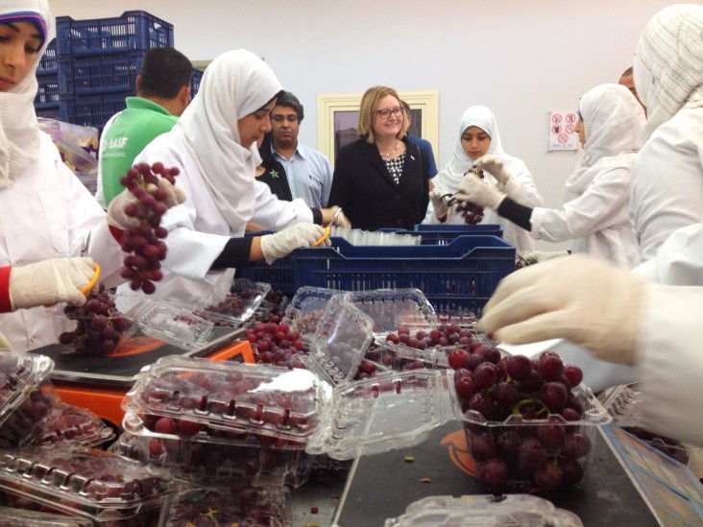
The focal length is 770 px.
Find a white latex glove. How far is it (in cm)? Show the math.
Location: (569, 306)
Edges: (488, 302), (640, 308)
Size in pixels = sqrt((640 - 488)^2 + (308 - 302)^2) = 152 px
True size: about 17.6 cm
Distance from the camera = focal length * true size / size in pixels = 770 * 17.6 / 152 = 89.2 cm
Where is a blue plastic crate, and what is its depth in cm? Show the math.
Location: (412, 268)
Edges: (293, 266), (514, 270)
Size in pixels = sqrt((514 - 293)^2 + (270 - 266)^2) = 221 px
True size: about 50.0 cm
Distance from the camera = focal length * true size / size in pixels = 770 * 50.0 / 221 = 174.2 cm
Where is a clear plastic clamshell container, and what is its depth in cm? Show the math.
Location: (433, 407)
Edges: (324, 410), (592, 444)
Size in pixels = sqrt((592 - 324)^2 + (444 - 410)^2) = 270 px
True size: about 32.5 cm
Distance from the camera = focal length * true size / size in pixels = 770 * 32.5 / 270 = 92.7 cm
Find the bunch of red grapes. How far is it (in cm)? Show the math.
Location: (526, 401)
Edges: (465, 349), (570, 486)
Size in pixels = sqrt((570 - 465)^2 + (486 - 349)^2) = 173 px
True size: about 20.2 cm
Distance from the camera = focal length * true size / size in pixels = 770 * 20.2 / 173 = 89.9 cm
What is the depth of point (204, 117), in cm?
202.4
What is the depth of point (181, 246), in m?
1.81
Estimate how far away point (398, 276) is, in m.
1.74
